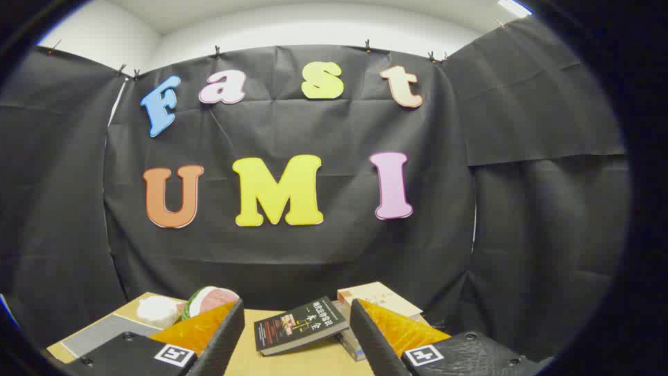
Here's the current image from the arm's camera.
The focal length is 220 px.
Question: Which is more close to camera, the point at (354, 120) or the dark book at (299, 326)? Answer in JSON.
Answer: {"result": "dark book at (299, 326)"}

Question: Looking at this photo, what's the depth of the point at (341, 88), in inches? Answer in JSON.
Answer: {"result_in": 36.9}

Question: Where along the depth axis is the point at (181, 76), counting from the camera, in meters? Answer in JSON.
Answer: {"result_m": 0.850}

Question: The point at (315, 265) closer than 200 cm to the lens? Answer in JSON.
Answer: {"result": true}

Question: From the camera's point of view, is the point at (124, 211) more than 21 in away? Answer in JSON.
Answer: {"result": true}

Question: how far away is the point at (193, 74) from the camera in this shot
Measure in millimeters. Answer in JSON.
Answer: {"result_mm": 857}

